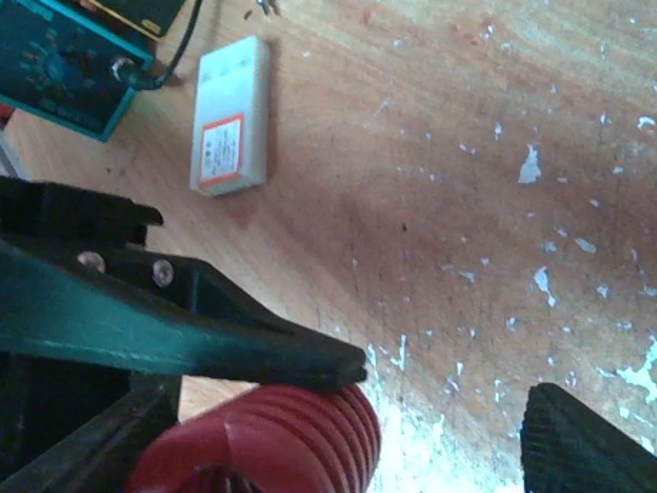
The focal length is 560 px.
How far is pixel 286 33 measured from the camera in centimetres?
35.8

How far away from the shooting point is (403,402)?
258 mm

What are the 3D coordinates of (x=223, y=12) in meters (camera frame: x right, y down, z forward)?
(-0.077, -0.172, 0.401)

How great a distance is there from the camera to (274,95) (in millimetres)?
351

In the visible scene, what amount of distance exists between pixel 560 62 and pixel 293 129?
0.510 feet

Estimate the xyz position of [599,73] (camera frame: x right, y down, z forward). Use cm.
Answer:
(12.0, -7.7, 23.8)

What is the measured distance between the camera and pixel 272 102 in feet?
1.150

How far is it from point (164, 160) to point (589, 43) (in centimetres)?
28.5

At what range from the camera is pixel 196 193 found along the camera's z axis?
37.2cm

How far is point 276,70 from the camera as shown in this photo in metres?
0.355

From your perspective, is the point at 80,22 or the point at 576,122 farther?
the point at 80,22

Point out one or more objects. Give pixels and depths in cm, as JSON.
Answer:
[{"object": "table", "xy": [492, 66], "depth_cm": 26.9}, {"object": "large spring", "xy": [256, 473], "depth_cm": 7.6}]

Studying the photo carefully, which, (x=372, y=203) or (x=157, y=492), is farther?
(x=372, y=203)

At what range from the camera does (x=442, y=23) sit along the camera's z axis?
29.1cm

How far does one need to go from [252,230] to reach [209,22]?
18.0 cm

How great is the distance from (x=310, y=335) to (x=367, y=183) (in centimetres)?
18.7

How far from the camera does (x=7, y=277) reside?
11.0cm

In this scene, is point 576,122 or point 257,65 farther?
point 257,65
